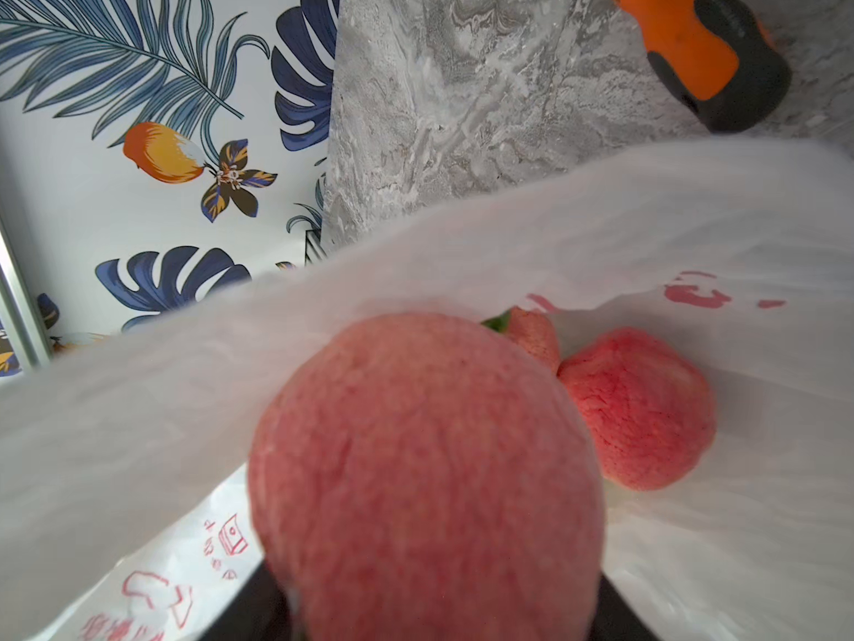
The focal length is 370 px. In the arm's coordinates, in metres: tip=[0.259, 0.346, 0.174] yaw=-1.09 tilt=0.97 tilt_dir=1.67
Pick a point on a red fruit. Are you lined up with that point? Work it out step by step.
Red fruit: pixel (637, 406)
Spot straight below the gripper: (641, 404)
Error right in the picture ~ -0.002 m
Error up in the picture ~ -0.001 m
Picture right, in the arm's axes = (cos(yaw), sin(yaw)) = (cos(-1.09), sin(-1.09)) = (0.462, -0.887)
Picture up, in the arm's axes = (-sin(yaw), cos(yaw)) = (0.887, 0.462)
Move = error right * picture right + error up * picture up = -0.002 * (0.462, -0.887) + (-0.001) * (0.887, 0.462) = (-0.002, 0.001) m
New position = tip + move = (0.259, 0.346) + (-0.002, 0.001) = (0.257, 0.347) m
Length of the move = sqrt((-0.002)**2 + 0.001**2) = 0.002 m
Lined up (within 0.02 m)? 0.002 < 0.02, so yes
